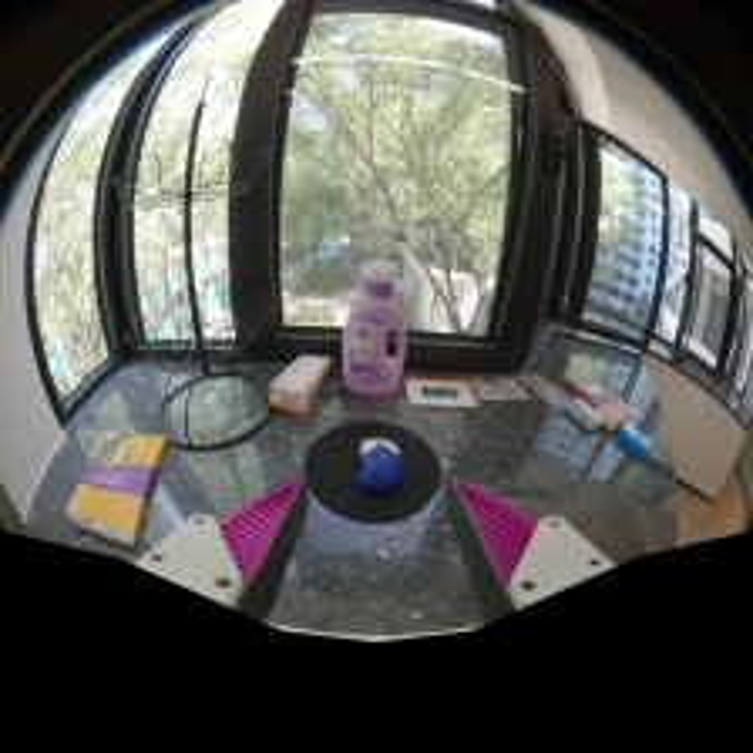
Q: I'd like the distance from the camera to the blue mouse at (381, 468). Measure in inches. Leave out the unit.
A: 15.4
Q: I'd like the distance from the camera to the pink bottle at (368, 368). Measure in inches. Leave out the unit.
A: 23.3
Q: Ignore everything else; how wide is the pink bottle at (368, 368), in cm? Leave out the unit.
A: 11.8
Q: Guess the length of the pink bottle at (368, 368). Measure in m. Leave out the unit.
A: 0.265
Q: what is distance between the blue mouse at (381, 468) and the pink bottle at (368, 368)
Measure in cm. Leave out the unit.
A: 24.7
